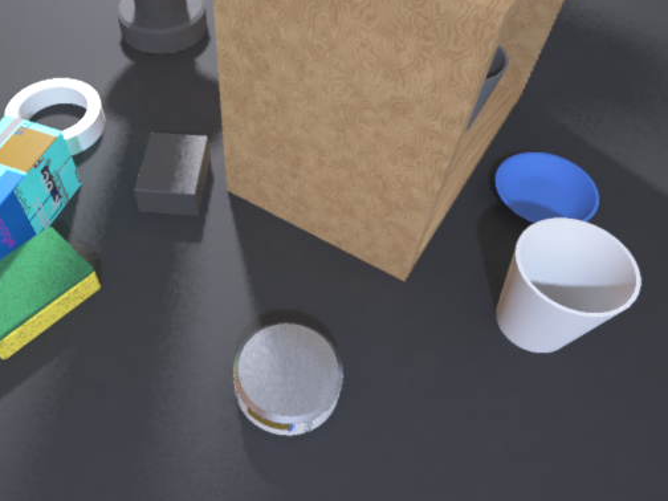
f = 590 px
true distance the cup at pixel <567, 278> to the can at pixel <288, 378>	25.7 cm.
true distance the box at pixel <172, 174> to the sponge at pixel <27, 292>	17.4 cm.
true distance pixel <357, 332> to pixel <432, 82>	22.3 cm.
